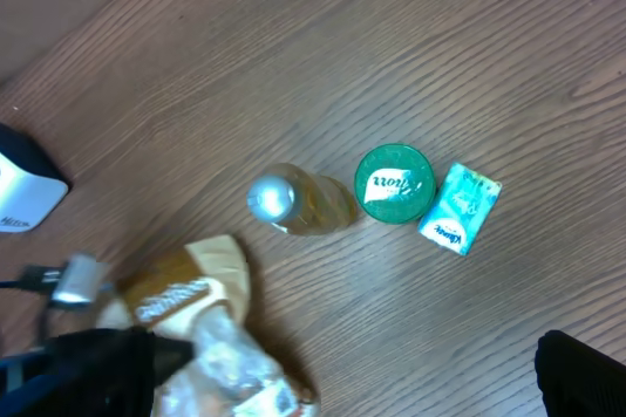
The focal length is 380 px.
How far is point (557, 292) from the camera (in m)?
0.36
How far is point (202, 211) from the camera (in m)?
0.43
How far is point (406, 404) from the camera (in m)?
0.38
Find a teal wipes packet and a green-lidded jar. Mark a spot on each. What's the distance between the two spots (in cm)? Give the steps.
Teal wipes packet: at (450, 224), depth ≈ 35.2 cm
Green-lidded jar: at (394, 180), depth ≈ 29.9 cm
Difference across the image ≈ 6.8 cm
Depth difference = 35.2 - 29.9 = 5.3 cm
Straight-line distance = √(difference across the image² + depth difference²) = √(6.8² + 5.3²) = 8.6 cm
